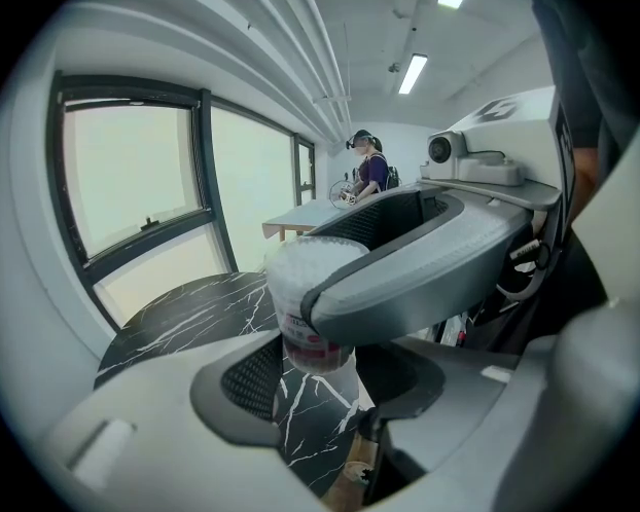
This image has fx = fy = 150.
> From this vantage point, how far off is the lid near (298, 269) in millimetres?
55 mm
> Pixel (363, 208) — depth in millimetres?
119 mm
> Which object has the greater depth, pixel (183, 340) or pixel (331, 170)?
pixel (331, 170)
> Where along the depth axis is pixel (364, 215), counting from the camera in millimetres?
120 mm
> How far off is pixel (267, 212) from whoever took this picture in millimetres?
1784 mm
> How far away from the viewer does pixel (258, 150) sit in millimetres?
1443 mm
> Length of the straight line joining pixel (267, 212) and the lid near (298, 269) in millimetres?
1916 mm
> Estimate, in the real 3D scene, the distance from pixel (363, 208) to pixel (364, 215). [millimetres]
6 mm
